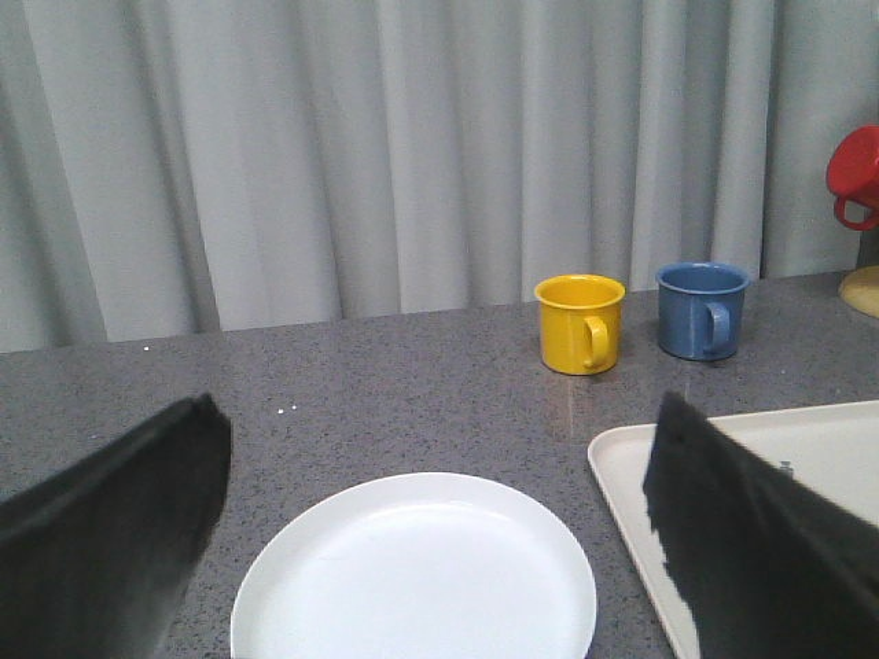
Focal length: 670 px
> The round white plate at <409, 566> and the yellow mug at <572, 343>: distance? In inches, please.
9.7 inches
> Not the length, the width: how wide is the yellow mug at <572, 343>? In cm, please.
6.7 centimeters
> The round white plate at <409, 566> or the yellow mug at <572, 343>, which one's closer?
the round white plate
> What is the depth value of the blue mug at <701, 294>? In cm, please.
55.9 centimeters
